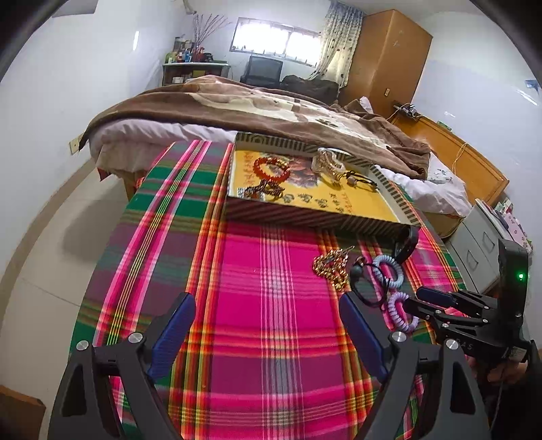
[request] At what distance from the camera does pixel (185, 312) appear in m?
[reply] Close to 0.099m.
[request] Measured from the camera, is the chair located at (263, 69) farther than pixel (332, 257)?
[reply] Yes.
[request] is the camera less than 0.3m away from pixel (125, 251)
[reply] Yes.
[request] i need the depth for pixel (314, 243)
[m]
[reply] Approximately 0.254m.
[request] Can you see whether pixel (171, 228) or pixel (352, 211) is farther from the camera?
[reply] Pixel (352, 211) lies farther out.
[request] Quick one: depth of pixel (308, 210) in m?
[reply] It's roughly 0.244m from the lens.
